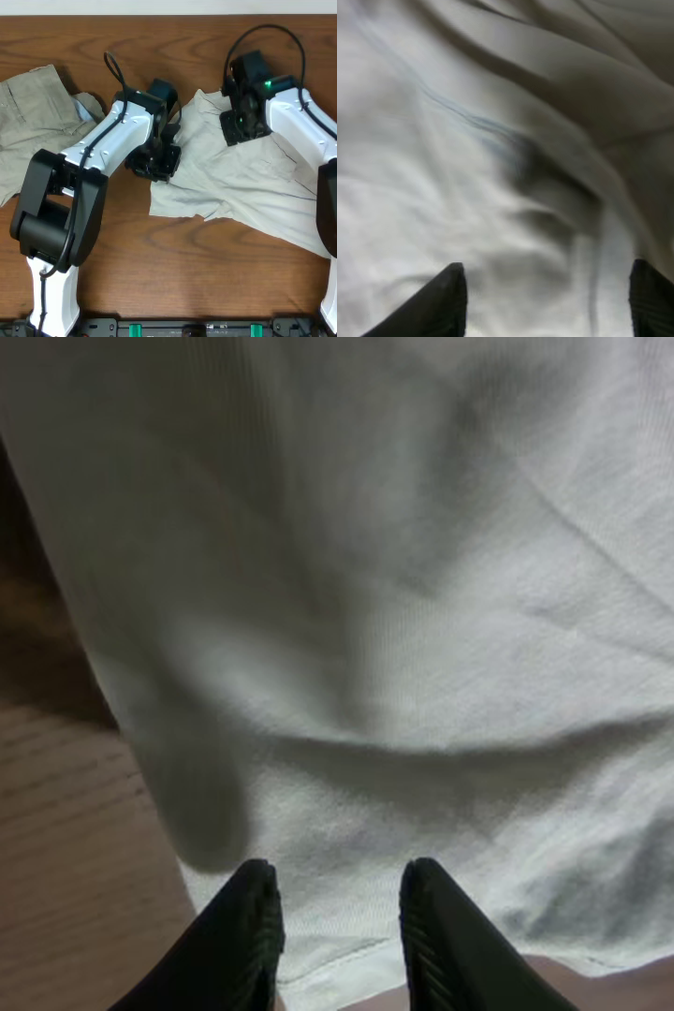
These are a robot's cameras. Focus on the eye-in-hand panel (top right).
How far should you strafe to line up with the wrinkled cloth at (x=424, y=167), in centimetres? left by 4.6 centimetres
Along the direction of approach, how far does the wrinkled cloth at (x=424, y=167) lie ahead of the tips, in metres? 0.043 metres
